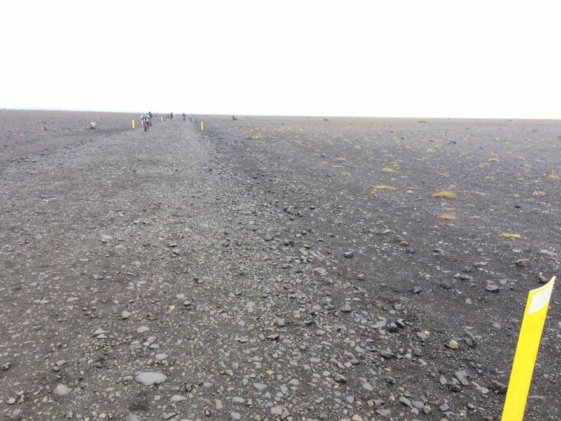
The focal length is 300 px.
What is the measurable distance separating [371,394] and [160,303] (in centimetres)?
390

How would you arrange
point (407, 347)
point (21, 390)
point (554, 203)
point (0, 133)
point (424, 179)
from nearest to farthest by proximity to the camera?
point (21, 390) → point (407, 347) → point (554, 203) → point (424, 179) → point (0, 133)

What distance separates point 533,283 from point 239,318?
21.4ft

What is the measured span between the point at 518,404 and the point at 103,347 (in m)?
5.17

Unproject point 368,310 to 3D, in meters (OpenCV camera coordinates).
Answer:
(1.68, 1.92, 5.77)

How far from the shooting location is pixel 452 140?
4106 centimetres

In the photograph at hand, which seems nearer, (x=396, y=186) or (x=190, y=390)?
(x=190, y=390)

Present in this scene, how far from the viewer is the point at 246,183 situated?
15.7 m

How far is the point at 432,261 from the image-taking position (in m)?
7.78

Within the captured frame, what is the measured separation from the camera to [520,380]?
2719 millimetres

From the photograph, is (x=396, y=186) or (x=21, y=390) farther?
(x=396, y=186)

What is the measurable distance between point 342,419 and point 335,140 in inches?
1540

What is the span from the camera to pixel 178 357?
442cm

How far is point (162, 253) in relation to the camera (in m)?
7.57

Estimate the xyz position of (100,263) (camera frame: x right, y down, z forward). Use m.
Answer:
(-4.11, 1.21, 6.88)

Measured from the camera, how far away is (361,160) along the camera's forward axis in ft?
79.8

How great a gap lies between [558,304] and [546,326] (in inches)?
39.0

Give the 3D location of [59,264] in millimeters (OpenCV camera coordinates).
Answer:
(-4950, 1202, 6738)

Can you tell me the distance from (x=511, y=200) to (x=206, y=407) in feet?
50.5

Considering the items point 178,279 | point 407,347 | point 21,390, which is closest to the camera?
point 21,390

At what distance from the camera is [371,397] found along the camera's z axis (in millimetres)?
3943

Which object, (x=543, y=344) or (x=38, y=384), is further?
(x=543, y=344)

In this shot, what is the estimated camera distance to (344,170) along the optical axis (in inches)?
786
